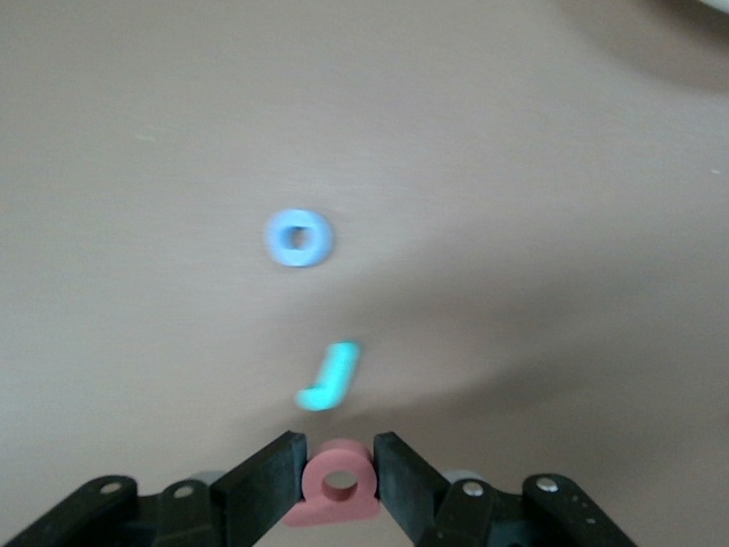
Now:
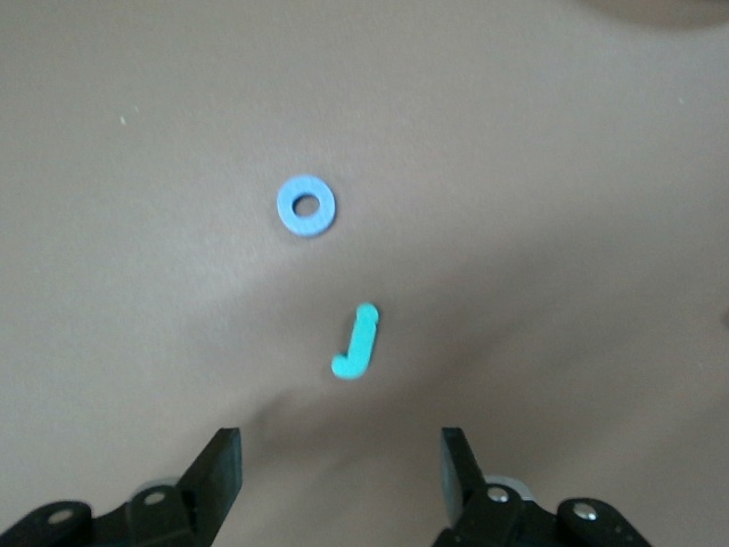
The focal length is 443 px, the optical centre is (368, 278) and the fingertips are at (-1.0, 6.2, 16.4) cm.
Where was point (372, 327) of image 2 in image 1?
[346, 363]
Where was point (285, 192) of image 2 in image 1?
[280, 222]
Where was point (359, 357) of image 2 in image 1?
[328, 391]
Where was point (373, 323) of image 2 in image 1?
[347, 359]
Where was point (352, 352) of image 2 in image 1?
[320, 386]
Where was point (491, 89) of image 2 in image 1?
[502, 139]
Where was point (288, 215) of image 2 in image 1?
[281, 245]
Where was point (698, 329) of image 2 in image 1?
[699, 419]
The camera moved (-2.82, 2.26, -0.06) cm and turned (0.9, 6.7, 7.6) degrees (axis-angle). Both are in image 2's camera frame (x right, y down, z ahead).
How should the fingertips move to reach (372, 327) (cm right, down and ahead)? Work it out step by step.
In image 1: (346, 363)
Lens distortion: small
Corrected for the turn = (346, 363) rotated by (-0.9, -6.7, -7.6) degrees = (306, 377)
Disparity in x = 306 - 372 = -66 px
Pixels from centre = 306 - 368 = -62 px
Depth = (focal length * move right - pixels from centre * move ahead) / disparity = (443 * (-2.82) - (-62) * (-0.06)) / (-66) = (-1249.26 - 3.72) / (-66) = -1252.98 / (-66) = 19.0 cm
Right of the camera = (x - centre x) * depth / focal length = (372 - 368) * 19.0 / 443 = 0.2 cm
Down from the camera = (y - centre y) * depth / focal length = (327 - 278) * 19.0 / 443 = 2.1 cm
From the fingertips = (right, down, depth) - fingertips = (0.2, 2.1, 19.0) - (-1.0, 6.2, 16.4) = (1.2, -4.1, 2.6) cm
Would the fingertips close on that exact spot? no
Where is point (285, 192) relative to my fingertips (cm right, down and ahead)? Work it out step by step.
In image 1: (280, 222)
Lens distortion: small
Corrected for the turn = (280, 222) rotated by (-0.9, -6.7, -7.6) degrees = (218, 243)
Disparity in x = 218 - 285 = -67 px
Pixels from centre = 218 - 368 = -150 px
Depth = (focal length * move right - pixels from centre * move ahead) / disparity = (443 * (-2.82) - (-150) * (-0.06)) / (-67) = (-1249.26 - 9) / (-67) = -1258.26 / (-67) = 18.8 cm
Right of the camera = (x - centre x) * depth / focal length = (285 - 368) * 18.8 / 443 = -3.5 cm
Down from the camera = (y - centre y) * depth / focal length = (192 - 278) * 18.8 / 443 = -3.6 cm
From the fingertips = (right, down, depth) - fingertips = (-3.5, -3.6, 18.8) - (-1.0, 6.2, 16.4) = (-2.5, -9.8, 2.4) cm
Would the fingertips close on that exact spot? no
